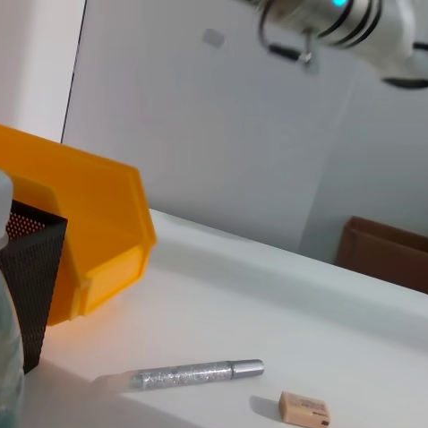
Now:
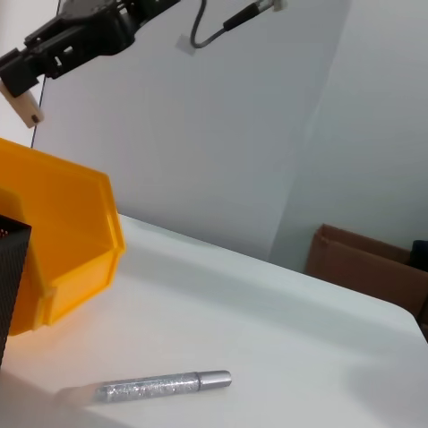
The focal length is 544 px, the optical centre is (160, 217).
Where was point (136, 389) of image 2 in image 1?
[171, 376]
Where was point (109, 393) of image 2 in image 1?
[145, 381]
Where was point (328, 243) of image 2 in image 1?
[358, 235]
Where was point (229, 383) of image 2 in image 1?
[262, 372]
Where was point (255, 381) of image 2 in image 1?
[288, 370]
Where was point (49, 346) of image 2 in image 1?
[85, 336]
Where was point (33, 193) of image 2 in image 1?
[66, 188]
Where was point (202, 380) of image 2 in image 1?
[235, 369]
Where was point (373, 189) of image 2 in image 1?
[405, 179]
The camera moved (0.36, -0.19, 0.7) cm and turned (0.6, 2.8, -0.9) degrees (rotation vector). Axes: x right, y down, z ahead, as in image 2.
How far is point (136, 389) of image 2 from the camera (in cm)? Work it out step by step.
Match in image 1: (171, 376)
Lens distortion: small
With the camera's turn undone = (171, 376) rotated by (-0.6, -2.8, 0.9) degrees = (142, 382)
Parallax in y = 382 - 389 = -7 px, too small to triangulate
Depth ≈ 38.3 cm
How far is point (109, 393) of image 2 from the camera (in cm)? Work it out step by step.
Match in image 1: (145, 381)
Lens distortion: small
With the camera's turn undone = (145, 381) rotated by (-0.6, -2.8, 0.9) degrees = (116, 387)
Parallax in x = 116 - 109 = 7 px, too small to triangulate
Depth ≈ 37.3 cm
